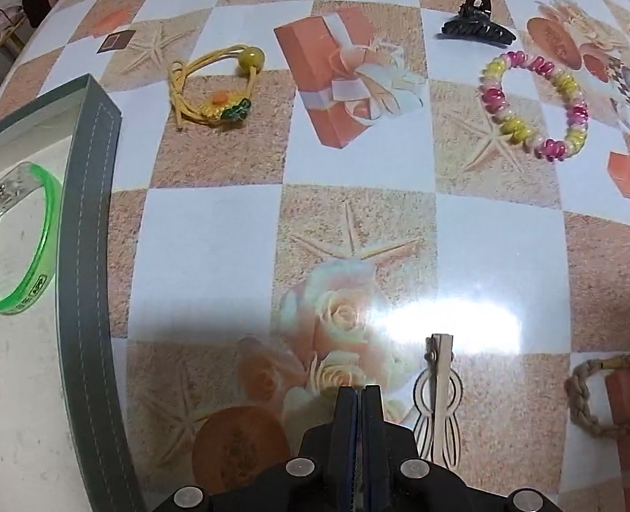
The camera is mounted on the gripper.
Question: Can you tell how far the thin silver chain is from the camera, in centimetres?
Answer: I'd need a view that shows the thin silver chain, and this one doesn't.

Question: In this picture, how far from the camera is the glossy checked oilcloth seen at [504, 226], in centimetres?
Answer: Its depth is about 13.9cm.

Question: Could you estimate how far the tray is from the camera, in centimetres?
Answer: Roughly 13.2cm.

